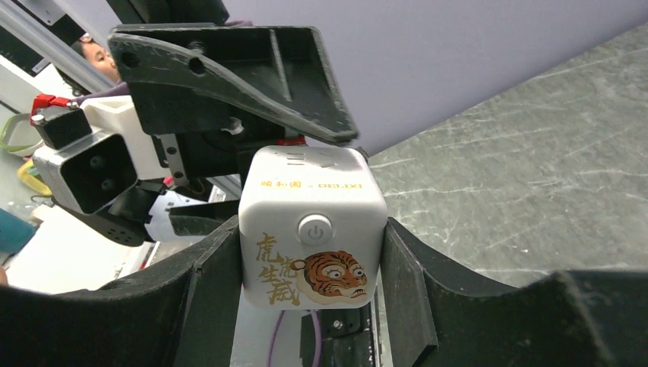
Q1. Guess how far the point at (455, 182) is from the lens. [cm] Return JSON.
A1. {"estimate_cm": 54.1}

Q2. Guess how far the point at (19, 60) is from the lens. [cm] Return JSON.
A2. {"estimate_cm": 65.2}

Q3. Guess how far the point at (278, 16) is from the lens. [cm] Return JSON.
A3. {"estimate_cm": 54.6}

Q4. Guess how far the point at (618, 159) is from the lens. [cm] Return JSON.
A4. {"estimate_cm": 41.1}

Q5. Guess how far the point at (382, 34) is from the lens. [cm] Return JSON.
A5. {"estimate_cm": 56.1}

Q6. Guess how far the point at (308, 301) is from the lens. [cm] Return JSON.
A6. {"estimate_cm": 13.8}

